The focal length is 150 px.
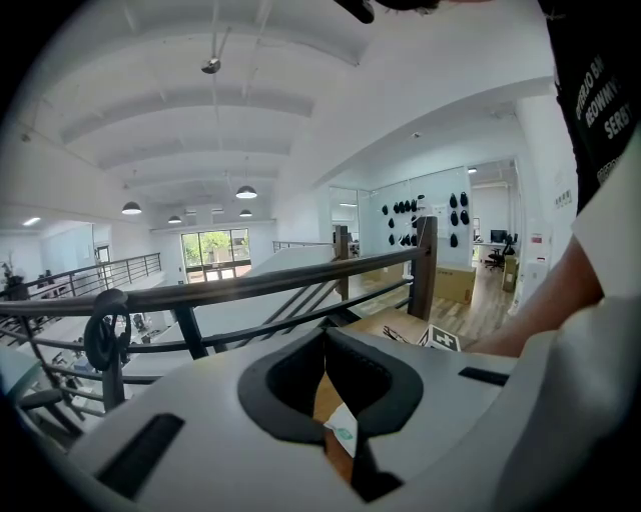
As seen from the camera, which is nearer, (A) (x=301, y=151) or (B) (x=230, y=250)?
(A) (x=301, y=151)

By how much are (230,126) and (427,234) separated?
154.01 inches

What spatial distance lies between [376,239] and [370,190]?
136.7 centimetres

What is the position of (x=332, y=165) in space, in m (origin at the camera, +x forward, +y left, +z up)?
(2.097, -0.148, 1.362)

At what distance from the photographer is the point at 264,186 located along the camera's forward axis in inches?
210.52

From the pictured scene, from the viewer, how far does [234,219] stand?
5330 millimetres

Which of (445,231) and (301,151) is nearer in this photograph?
(445,231)

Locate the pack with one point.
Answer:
(343,433)

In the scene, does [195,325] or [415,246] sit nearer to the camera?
[195,325]

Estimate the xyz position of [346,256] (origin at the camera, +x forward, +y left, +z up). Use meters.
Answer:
(2.382, -0.378, -0.026)

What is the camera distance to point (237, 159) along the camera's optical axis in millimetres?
3419

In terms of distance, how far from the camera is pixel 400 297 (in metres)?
2.498

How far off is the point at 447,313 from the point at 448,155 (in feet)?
9.047

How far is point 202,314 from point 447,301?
12.078ft

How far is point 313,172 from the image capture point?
260.0cm

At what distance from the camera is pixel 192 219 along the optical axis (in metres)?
4.669

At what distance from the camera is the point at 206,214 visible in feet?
15.167

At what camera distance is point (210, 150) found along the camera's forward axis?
9.019 feet
